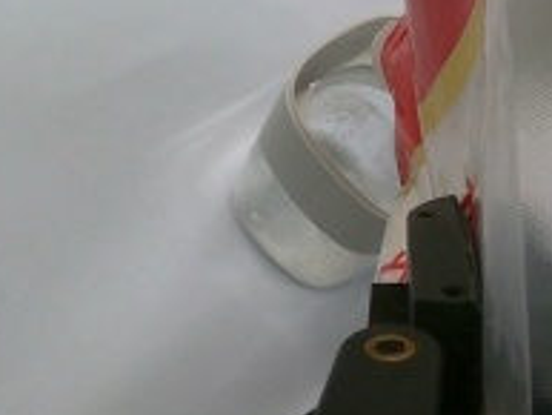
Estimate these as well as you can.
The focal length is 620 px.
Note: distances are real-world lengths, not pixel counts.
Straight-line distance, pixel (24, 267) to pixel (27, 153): 5 centimeters.
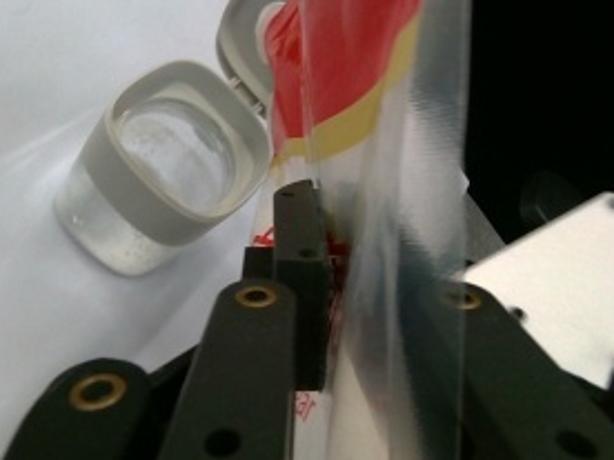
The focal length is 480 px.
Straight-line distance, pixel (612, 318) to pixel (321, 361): 9 centimeters.
